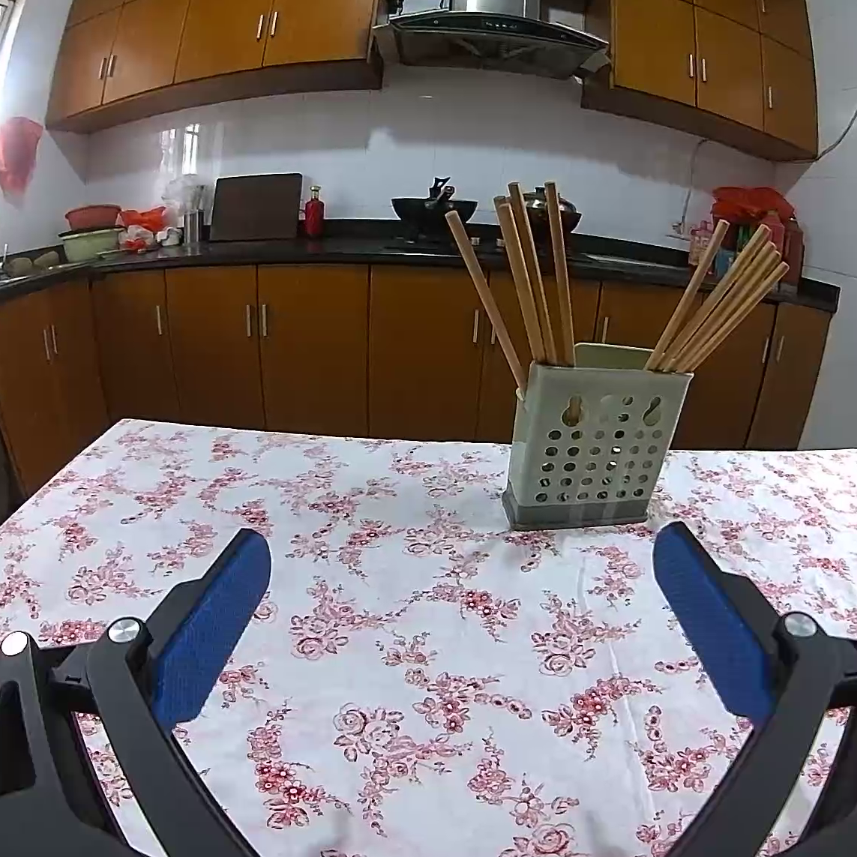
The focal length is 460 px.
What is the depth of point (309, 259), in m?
1.372
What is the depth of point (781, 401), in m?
1.664
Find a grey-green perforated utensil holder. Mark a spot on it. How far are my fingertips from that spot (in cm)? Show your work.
Where the fingertips would meet: pixel (461, 518), depth ≈ 13.1 cm
Grey-green perforated utensil holder: pixel (595, 426), depth ≈ 33.8 cm
Ahead = object depth - fingertip depth = 33.8 - 13.1 = 20.7 cm
Right of the fingertips ≈ 10.0 cm
Down from the fingertips ≈ -1.3 cm
Distance = √(ahead² + right² + down²) = √(20.7² + 10.0² + (-1.3)²) = 23.0 cm
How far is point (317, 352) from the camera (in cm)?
148.0
